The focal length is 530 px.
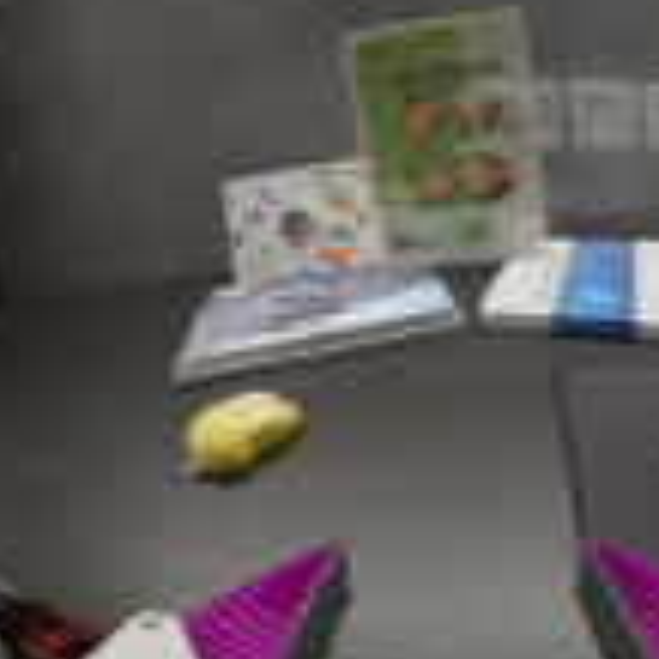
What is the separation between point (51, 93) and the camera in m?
0.79

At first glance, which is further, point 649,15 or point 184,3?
point 184,3

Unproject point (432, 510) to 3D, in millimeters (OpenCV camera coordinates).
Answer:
(62, 116, 320)

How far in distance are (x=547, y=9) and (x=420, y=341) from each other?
0.47 meters

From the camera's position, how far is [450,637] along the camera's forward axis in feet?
0.77

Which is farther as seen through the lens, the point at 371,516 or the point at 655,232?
the point at 655,232

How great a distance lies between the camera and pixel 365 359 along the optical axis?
0.51 m

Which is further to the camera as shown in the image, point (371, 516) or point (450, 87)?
point (450, 87)

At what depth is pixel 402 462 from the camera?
368mm

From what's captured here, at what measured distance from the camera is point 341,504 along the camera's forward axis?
13.50 inches

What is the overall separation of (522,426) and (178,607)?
0.913 feet

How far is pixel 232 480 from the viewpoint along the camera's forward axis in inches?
15.27

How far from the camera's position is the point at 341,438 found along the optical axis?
1.341 ft

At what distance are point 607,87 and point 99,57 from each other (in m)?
0.79

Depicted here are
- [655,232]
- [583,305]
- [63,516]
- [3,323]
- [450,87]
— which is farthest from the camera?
[3,323]

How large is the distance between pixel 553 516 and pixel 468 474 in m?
0.07

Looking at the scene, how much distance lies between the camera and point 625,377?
1.290ft

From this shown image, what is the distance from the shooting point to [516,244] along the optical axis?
62.8 cm

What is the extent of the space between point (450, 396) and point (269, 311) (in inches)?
10.86

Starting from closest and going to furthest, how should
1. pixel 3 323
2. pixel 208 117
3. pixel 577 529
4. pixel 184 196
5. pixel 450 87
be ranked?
pixel 577 529 < pixel 450 87 < pixel 208 117 < pixel 184 196 < pixel 3 323

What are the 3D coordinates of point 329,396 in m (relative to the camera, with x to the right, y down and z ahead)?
(-0.001, 0.058, 0.468)

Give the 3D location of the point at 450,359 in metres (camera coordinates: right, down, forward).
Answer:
(0.111, 0.028, 0.481)

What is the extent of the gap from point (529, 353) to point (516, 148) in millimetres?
267
